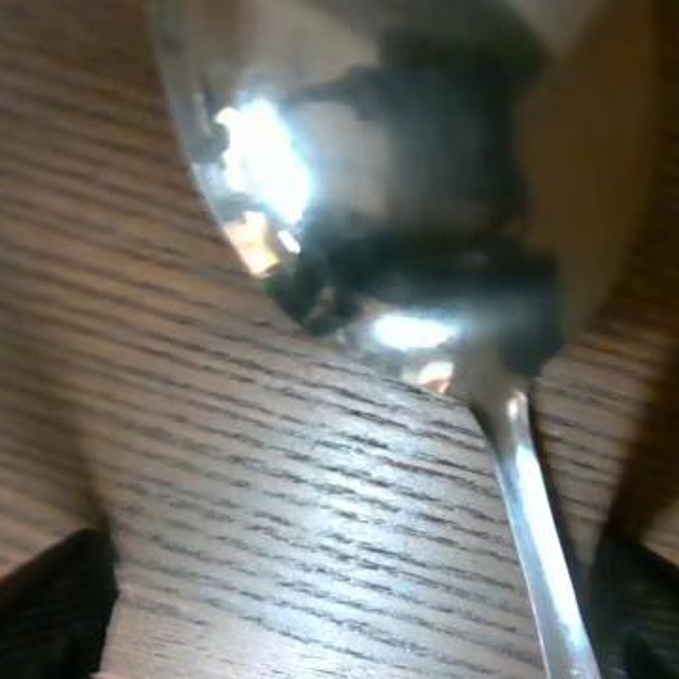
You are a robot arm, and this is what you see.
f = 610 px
Query: Where is the spoon vertically relative to where my hand is pointing, in the wrist camera image in millimetres?
Result: 64 up
Query: Depth estimate for the spoon, please. (Unit: millimetres)
Result: 60
Query: What's the horizontal offset of the spoon from the tool tip in this view in millimetres?
Result: 7 to the right
